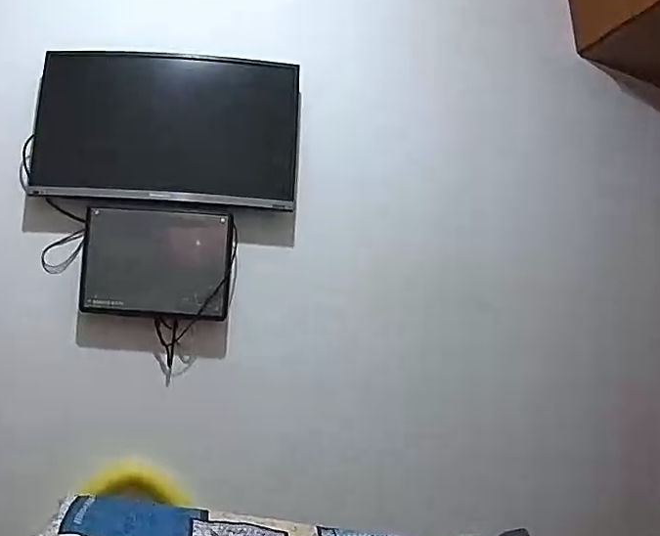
point-to-point distance the surface at (353,483)–the TV seen at (166,128) - 1.2 meters
more distant of the surface at (49,164) / the surface at (548,72) - the surface at (548,72)
closer: the TV seen at (166,128) or the surface at (616,77) - the TV seen at (166,128)
the surface at (200,450) camera distance - 1.6 meters
